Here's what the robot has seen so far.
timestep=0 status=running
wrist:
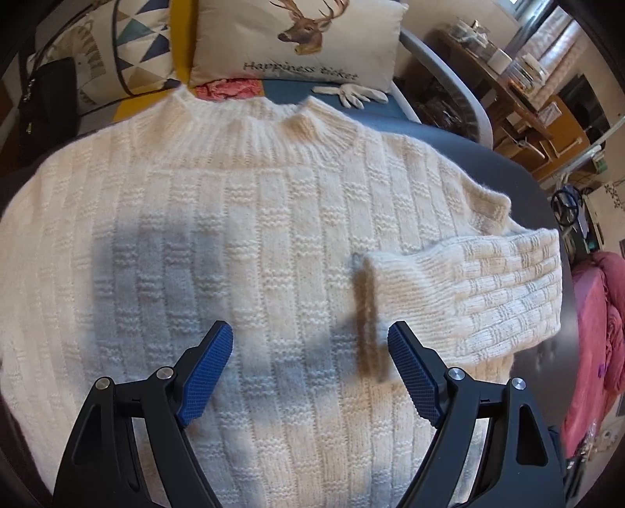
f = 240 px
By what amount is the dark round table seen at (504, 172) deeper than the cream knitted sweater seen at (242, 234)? 122 mm.
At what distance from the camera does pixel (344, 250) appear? 140 mm.
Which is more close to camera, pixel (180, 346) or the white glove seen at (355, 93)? Pixel (180, 346).
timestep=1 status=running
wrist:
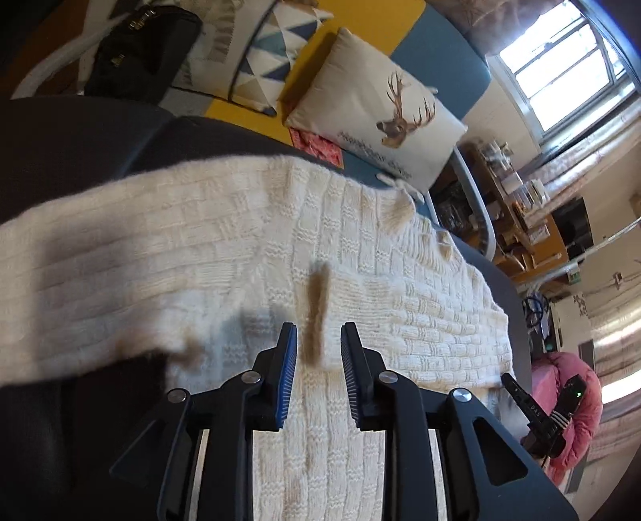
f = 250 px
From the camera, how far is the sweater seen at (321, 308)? 163 mm.
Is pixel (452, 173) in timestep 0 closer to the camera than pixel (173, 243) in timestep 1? No.
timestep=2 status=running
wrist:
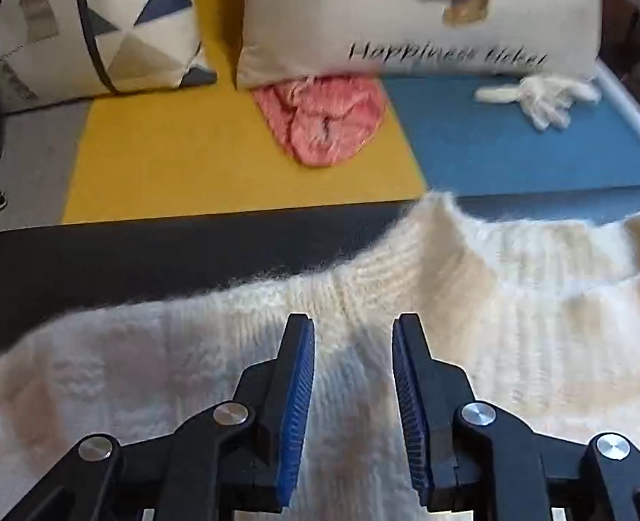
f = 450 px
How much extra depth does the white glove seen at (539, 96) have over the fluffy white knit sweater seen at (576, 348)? 371 mm.
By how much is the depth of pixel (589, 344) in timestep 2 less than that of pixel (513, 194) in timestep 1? 830 mm.
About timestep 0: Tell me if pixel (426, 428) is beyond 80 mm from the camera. Yes.
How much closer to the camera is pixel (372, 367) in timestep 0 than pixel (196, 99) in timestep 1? 314 mm.
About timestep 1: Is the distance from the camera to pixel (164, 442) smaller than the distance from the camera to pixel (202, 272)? Yes.
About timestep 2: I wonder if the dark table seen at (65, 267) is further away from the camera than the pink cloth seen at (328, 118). No.
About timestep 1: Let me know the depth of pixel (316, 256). 183 mm.
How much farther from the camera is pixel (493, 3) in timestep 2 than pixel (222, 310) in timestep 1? 304 mm.
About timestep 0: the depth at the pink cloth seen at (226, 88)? 400 mm.
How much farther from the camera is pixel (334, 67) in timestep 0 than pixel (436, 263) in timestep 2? 286 mm.
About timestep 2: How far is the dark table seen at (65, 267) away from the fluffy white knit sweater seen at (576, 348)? 197 mm.
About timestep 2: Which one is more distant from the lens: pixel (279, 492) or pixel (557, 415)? Pixel (557, 415).
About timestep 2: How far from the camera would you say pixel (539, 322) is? 136 mm.
